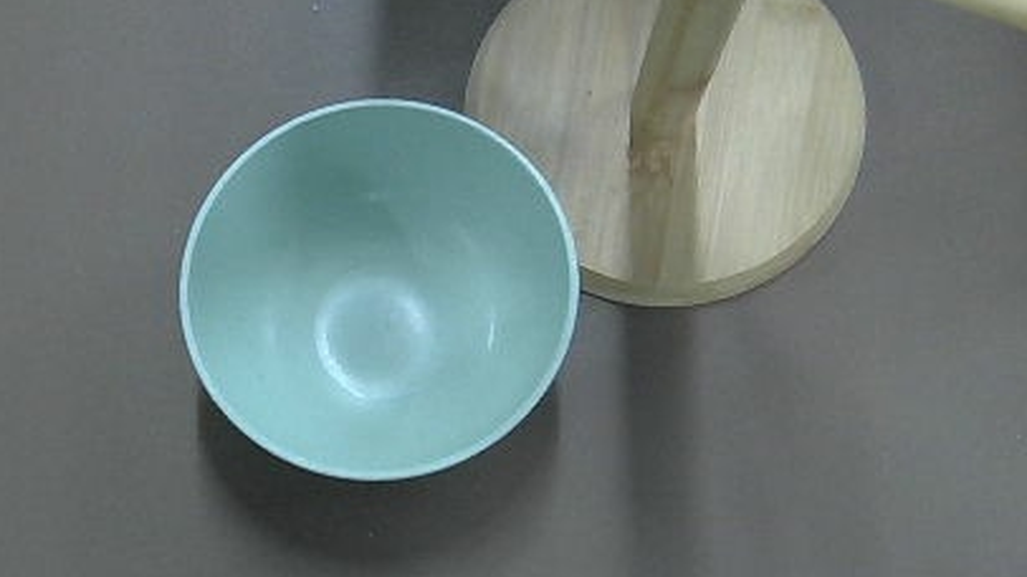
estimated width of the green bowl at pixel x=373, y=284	13.5 cm.
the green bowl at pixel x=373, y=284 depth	44.4 cm.
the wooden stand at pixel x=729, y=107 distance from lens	44.6 cm.
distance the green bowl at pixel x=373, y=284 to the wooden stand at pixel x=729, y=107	15.2 cm.
